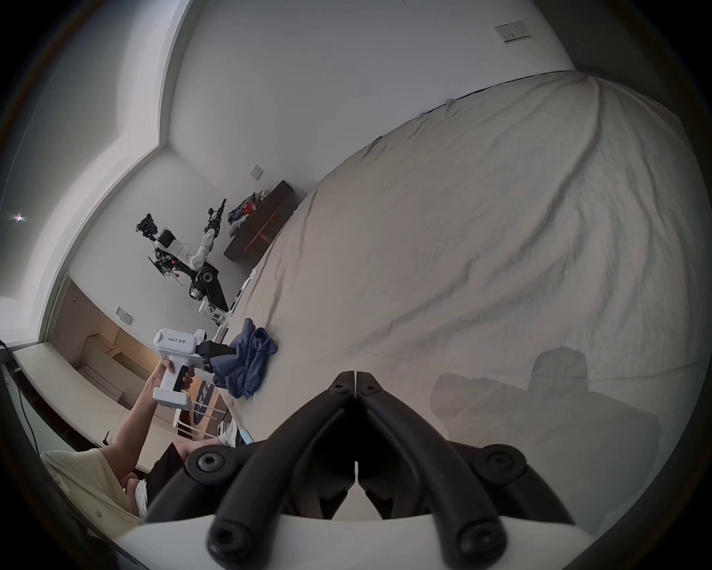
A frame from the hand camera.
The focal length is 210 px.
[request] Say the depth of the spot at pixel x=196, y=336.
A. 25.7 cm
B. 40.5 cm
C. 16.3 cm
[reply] B. 40.5 cm
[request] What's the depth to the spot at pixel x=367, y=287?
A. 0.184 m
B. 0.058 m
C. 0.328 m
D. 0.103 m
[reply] C. 0.328 m
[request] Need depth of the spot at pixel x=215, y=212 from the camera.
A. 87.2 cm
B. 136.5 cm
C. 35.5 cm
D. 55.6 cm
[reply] B. 136.5 cm
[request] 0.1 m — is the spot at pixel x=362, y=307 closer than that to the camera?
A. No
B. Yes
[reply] A. No
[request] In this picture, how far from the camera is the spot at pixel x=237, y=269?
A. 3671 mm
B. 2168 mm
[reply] B. 2168 mm
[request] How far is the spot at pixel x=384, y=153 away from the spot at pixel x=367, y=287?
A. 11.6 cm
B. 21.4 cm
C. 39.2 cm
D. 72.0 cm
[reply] D. 72.0 cm
